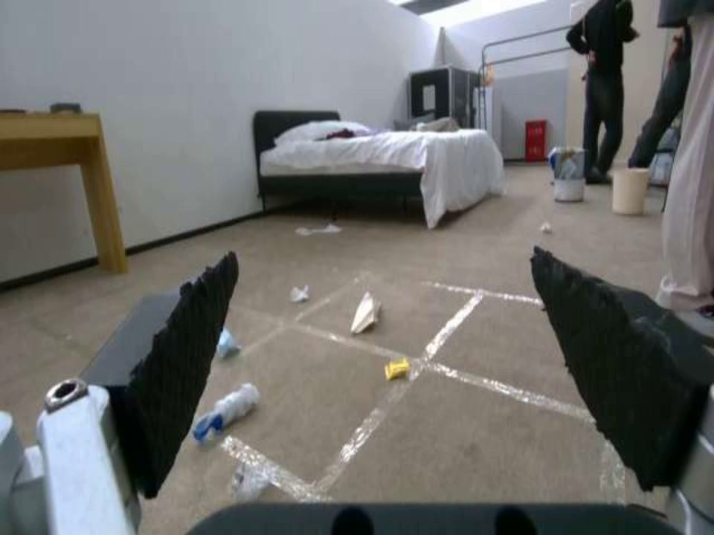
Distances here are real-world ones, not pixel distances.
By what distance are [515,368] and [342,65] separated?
4.447 meters

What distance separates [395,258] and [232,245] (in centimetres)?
141.0

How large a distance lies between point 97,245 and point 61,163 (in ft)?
1.508

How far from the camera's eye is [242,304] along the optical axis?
5.821 feet

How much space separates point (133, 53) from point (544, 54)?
5994 mm

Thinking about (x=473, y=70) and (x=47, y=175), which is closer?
(x=47, y=175)

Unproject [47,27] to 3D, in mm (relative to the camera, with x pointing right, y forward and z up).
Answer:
(-2074, 2401, 1195)

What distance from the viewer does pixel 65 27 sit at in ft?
8.112

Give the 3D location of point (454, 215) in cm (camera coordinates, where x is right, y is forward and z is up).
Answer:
(82.7, 312.9, 32.6)

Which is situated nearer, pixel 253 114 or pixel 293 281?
pixel 293 281

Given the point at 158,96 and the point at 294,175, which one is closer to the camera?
the point at 158,96

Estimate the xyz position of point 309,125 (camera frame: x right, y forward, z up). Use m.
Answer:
(-0.528, 3.858, 1.123)

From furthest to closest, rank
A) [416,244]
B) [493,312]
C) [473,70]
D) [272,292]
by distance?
[473,70] → [416,244] → [272,292] → [493,312]

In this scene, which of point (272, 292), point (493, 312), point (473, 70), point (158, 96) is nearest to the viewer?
point (493, 312)

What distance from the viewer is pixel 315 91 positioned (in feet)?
14.722

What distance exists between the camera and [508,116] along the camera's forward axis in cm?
654.7

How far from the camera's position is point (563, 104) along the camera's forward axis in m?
6.024

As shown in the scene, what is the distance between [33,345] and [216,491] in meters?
1.336

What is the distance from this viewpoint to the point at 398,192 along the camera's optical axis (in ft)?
9.674

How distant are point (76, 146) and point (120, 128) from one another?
0.414 metres

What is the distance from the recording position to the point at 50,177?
2.476 meters

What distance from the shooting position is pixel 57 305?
1994mm

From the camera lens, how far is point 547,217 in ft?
9.132
